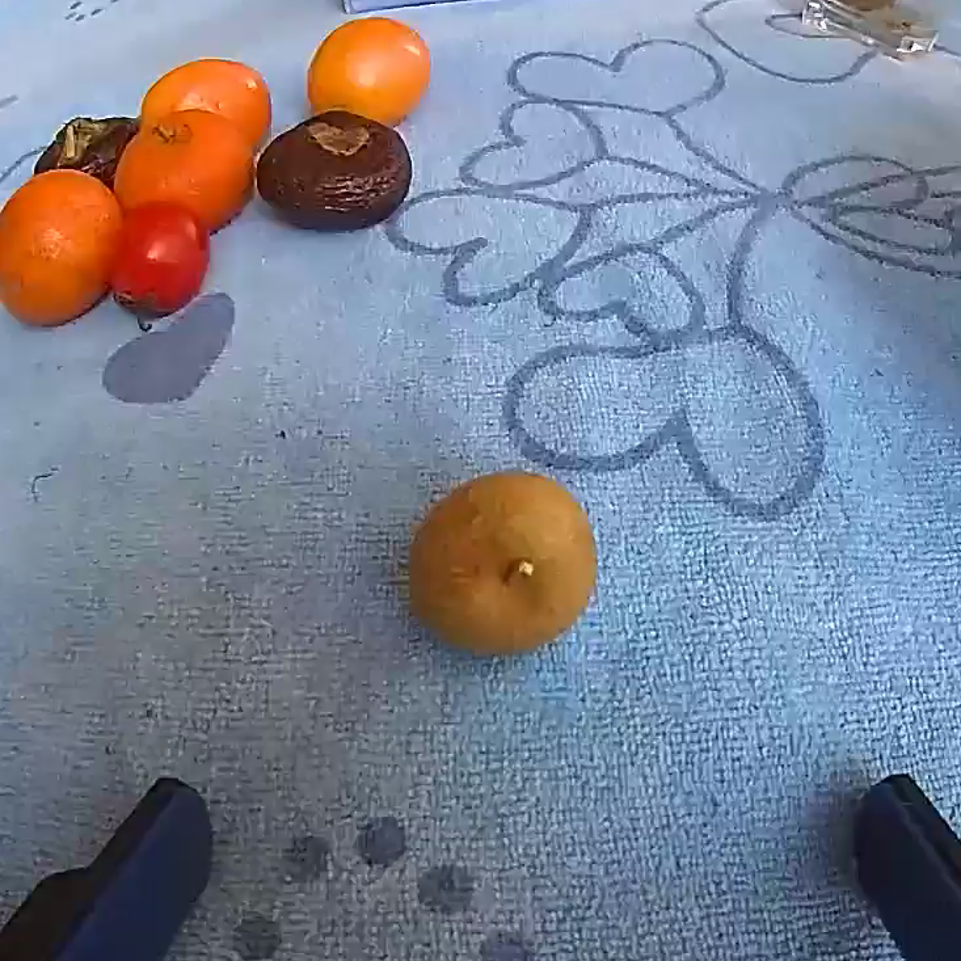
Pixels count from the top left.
The horizontal direction the tomato at (159, 257) must move in the image to reach the yellow-brown round fruit at (504, 565) is right.
In terms of distance from the viewer, the yellow-brown round fruit at (504, 565) is, compared with the tomato at (159, 257), closer.
Toward the tomato at (159, 257), the yellow-brown round fruit at (504, 565) must move in the image in this vertical direction: up.
